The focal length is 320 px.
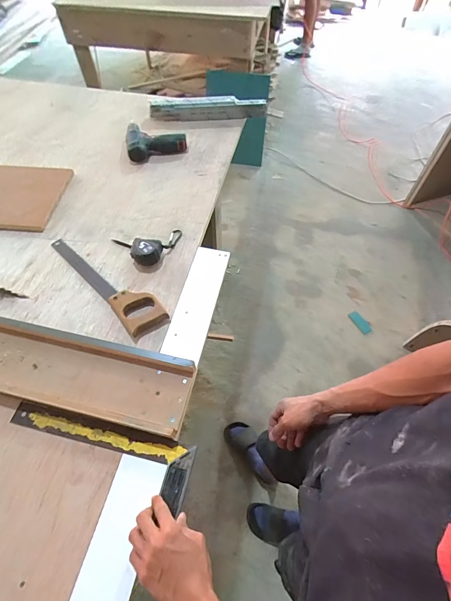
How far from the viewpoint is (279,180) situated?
7.174 feet

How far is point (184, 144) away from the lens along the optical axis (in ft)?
3.343

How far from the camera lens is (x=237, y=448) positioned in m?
1.281

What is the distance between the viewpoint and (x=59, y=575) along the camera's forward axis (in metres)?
0.480

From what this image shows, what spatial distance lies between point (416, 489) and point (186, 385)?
416 millimetres

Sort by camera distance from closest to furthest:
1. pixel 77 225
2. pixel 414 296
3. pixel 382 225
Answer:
1. pixel 77 225
2. pixel 414 296
3. pixel 382 225

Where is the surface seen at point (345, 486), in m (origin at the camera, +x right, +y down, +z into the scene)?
(0.146, 0.226, 0.389)

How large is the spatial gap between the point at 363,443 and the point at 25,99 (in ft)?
4.921

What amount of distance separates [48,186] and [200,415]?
1008 millimetres

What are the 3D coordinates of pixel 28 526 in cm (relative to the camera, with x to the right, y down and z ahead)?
(-31.5, 36.1, 51.1)

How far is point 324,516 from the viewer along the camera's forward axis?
0.367 m

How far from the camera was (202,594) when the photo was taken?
15.75 inches

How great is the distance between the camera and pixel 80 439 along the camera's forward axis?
575 millimetres

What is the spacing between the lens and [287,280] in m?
1.750

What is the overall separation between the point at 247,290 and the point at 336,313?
0.476 m

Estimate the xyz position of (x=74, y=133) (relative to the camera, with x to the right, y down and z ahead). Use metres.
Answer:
(-0.504, -0.559, 1.067)

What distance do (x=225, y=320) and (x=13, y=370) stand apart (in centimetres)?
106.7

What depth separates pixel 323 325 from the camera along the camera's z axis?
1589 millimetres

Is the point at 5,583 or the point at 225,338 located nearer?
the point at 5,583

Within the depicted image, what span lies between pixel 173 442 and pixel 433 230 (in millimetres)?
1907

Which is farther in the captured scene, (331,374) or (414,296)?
(414,296)

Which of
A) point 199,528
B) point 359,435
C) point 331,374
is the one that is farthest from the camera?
point 331,374
